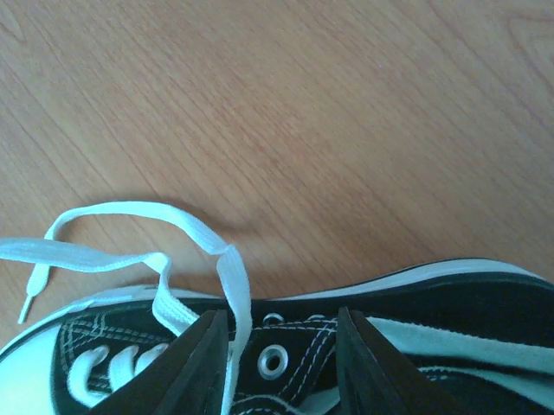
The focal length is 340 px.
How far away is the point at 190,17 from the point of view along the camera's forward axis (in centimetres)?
17.4

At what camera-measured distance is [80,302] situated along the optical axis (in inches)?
6.06

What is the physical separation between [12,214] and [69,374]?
0.12 m

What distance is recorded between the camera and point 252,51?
0.17 meters

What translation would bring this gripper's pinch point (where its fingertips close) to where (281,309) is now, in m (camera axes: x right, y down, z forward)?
(0.001, 0.006, 0.035)

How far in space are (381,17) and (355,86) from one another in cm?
3.3

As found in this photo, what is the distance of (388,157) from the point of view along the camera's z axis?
151 millimetres

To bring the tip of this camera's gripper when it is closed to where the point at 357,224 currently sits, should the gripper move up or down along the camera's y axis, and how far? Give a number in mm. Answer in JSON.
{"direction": "up", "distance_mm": 26}

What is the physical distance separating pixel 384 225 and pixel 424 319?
0.04 meters

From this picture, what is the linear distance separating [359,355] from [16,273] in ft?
0.70

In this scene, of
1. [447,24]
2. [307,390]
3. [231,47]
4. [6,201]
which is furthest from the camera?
[6,201]

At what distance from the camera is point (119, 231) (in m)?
0.18

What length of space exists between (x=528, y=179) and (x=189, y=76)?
0.16m

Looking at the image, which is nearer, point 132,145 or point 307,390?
point 307,390

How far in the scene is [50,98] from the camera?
194 millimetres

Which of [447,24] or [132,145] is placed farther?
[132,145]

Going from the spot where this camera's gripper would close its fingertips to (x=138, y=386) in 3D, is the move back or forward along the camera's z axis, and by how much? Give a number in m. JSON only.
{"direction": "back", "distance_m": 0.038}

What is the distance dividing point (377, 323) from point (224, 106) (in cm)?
12.1

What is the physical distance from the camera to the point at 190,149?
173mm

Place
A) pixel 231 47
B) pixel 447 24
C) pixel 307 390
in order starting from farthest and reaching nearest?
pixel 231 47, pixel 447 24, pixel 307 390

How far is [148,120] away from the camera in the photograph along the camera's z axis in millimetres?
179

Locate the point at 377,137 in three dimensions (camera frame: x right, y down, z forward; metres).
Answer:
(0.045, -0.031, 0.152)

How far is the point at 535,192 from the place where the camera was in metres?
0.14

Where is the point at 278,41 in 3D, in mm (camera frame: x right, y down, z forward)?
(0, -80, 163)

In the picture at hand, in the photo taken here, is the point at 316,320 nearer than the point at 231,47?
Yes

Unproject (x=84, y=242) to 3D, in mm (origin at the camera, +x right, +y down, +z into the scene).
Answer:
(-107, 20, 187)

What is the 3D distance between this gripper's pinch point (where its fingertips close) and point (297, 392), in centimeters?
3.5
